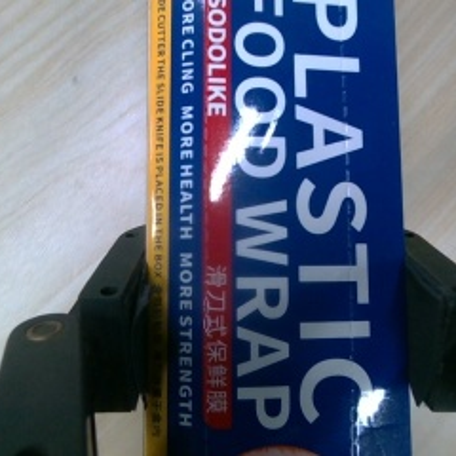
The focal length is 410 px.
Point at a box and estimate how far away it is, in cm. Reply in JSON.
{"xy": [276, 238], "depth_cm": 8.5}
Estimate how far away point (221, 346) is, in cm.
8.2
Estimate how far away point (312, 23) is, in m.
0.091
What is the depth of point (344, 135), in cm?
8.8
